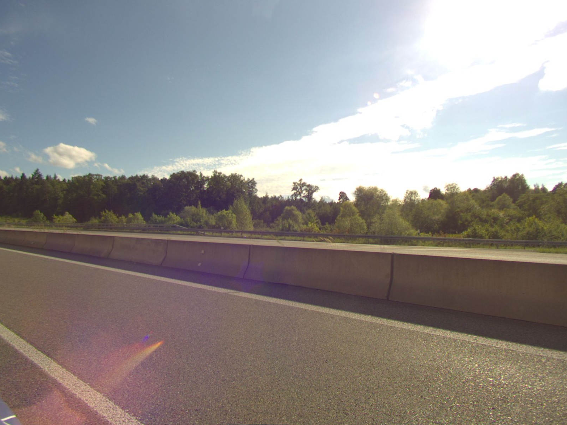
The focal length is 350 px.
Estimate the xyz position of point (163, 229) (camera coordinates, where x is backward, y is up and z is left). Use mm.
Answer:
(-44281, -2109, 15387)

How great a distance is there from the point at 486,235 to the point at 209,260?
99.0 ft

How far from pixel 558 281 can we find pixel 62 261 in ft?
43.3

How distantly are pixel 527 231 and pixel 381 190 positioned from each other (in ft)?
57.5

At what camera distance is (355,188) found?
48512 mm

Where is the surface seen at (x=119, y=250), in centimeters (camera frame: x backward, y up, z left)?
(-1237, -134, 588)

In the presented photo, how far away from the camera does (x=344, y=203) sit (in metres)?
38.1

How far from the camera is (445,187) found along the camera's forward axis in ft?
173

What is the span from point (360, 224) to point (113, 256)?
29549 mm

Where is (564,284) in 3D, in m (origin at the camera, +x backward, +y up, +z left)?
(-5.08, -0.96, -3.81)

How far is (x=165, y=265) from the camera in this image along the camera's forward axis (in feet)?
34.0

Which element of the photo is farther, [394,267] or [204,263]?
[204,263]

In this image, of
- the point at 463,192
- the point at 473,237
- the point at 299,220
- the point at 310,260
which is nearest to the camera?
the point at 310,260

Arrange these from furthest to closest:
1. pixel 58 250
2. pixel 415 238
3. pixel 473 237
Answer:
pixel 473 237 → pixel 415 238 → pixel 58 250

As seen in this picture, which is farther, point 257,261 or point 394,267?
point 257,261

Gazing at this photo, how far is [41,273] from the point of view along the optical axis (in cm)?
902

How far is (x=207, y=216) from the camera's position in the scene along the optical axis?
48078mm

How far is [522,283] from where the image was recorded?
5.26m

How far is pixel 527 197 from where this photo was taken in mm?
55028

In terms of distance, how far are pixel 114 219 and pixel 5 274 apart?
5657 centimetres

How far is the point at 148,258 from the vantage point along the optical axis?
36.2 ft

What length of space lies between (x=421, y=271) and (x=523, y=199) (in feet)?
197

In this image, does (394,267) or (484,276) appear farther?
(394,267)
